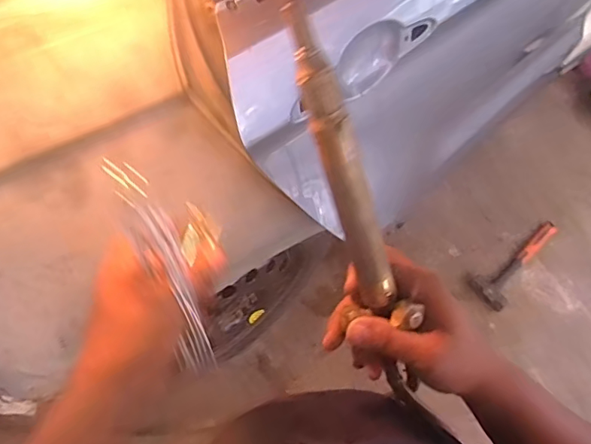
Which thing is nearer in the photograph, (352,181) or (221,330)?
(352,181)

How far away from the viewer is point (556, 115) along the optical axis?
1.786 m

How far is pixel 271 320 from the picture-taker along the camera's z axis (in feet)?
4.913

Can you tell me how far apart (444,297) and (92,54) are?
457 millimetres

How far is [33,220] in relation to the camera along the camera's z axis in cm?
62.7

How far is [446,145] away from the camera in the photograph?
1.677 meters

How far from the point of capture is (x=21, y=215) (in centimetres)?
61.1

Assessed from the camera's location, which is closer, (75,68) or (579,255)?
(75,68)

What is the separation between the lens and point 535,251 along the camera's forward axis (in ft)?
5.435

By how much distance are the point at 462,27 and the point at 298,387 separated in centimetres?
119.9

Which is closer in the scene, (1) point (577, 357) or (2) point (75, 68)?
(2) point (75, 68)

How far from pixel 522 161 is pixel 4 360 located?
1621 mm

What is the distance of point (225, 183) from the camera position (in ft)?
2.481

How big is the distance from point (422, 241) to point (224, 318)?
28.27 inches

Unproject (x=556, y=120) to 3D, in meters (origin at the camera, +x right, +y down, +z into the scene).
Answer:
(0.918, -0.355, 1.783)

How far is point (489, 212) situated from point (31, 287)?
1.443 metres

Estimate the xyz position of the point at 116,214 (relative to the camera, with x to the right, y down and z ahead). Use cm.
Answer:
(-24.1, -1.0, 68.3)

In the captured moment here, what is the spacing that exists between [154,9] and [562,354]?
4.899ft

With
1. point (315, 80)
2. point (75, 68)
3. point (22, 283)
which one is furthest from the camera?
point (22, 283)

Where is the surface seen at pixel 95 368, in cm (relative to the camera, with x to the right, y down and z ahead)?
(-13.2, 9.7, 33.5)

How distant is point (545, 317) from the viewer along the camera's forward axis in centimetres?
157.7

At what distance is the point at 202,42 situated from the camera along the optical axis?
688 mm

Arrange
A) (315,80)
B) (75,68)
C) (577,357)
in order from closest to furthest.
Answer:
(315,80) → (75,68) → (577,357)
